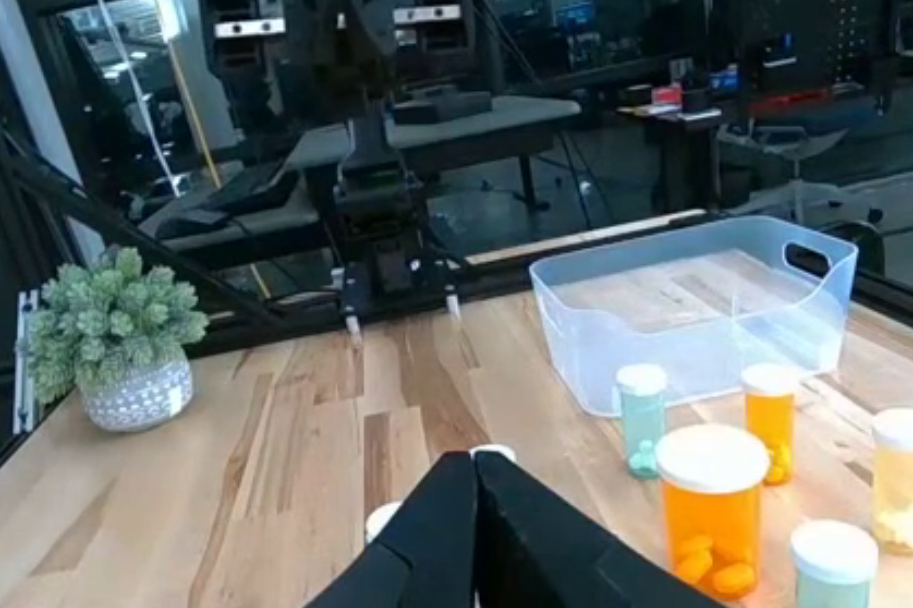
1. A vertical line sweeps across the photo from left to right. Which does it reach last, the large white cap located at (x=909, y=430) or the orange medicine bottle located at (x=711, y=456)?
the large white cap
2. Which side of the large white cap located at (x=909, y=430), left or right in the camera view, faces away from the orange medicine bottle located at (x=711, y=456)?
right
